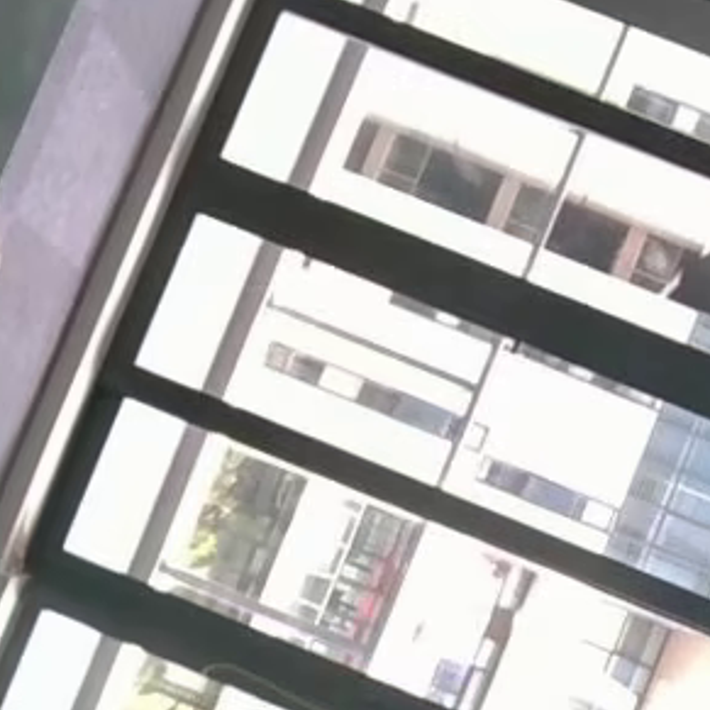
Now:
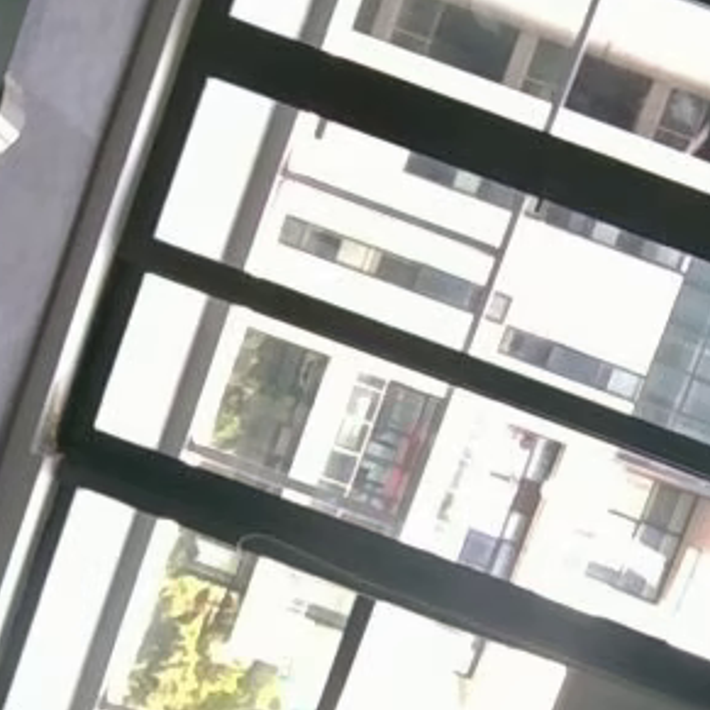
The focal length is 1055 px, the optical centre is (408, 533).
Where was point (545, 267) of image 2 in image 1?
[522, 400]
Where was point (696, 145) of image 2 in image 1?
[670, 288]
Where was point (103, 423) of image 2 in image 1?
[73, 545]
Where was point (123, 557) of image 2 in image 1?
[86, 680]
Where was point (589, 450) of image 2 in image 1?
[562, 580]
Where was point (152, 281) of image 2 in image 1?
[130, 407]
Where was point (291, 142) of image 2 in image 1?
[277, 274]
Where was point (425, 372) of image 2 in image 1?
[399, 503]
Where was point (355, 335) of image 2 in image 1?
[330, 465]
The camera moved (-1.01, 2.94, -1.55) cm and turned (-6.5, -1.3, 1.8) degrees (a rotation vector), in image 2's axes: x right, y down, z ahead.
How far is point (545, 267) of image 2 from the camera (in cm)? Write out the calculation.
Match in image 1: (522, 400)
Lens distortion: small
Corrected for the turn = (522, 400) rotated by (6.5, 1.3, -1.8) degrees = (543, 272)
Parallax in y = 272 - 267 = 5 px, too small to triangulate
Depth ~ 253.2 cm
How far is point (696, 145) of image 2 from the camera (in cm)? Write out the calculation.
Match in image 1: (670, 288)
Lens distortion: small
Corrected for the turn = (670, 288) rotated by (6.5, 1.3, -1.8) degrees = (695, 147)
Parallax in y = 147 - 145 = 2 px, too small to triangulate
Depth ~ 247.0 cm
